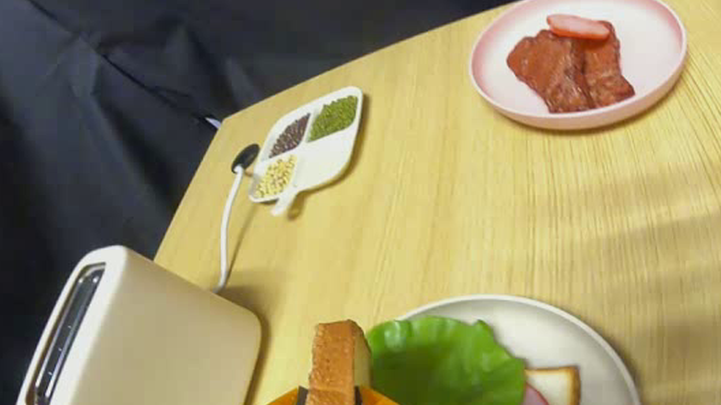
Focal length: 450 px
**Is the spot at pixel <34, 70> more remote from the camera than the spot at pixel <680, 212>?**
Yes.

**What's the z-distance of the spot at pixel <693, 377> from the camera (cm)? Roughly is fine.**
17 cm.

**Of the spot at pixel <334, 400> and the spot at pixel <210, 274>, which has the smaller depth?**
The spot at pixel <334, 400>.

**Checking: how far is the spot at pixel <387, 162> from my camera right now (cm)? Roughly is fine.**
43 cm.

